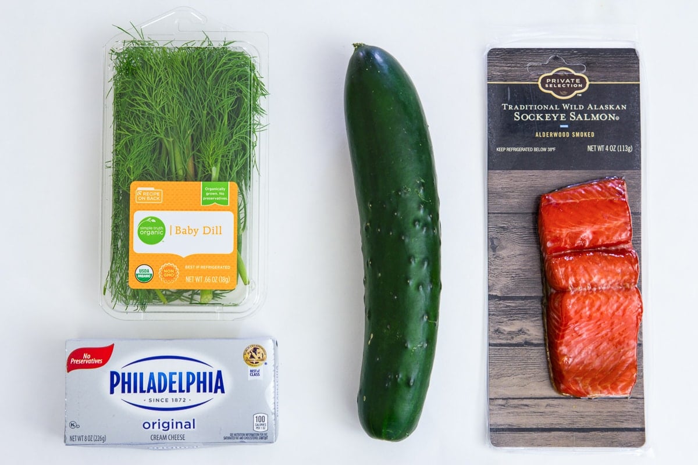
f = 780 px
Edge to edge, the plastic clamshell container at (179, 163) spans 9.6 cm.
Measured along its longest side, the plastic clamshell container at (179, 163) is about 18.4 cm.
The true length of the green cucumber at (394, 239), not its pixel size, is 21.9 cm.
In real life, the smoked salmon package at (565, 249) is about 24.2 cm long.
